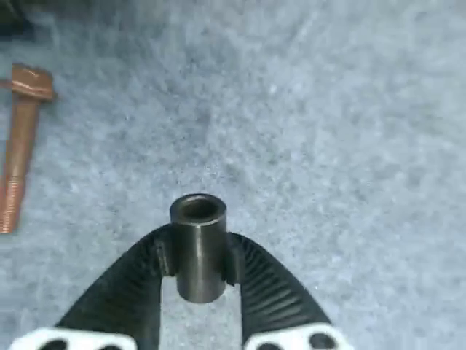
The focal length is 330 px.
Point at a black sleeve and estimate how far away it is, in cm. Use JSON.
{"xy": [199, 249], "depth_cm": 10.6}
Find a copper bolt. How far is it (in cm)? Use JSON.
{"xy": [20, 139], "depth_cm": 13.2}
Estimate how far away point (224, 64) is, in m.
0.142
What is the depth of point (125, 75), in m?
0.140
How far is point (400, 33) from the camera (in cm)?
14.6
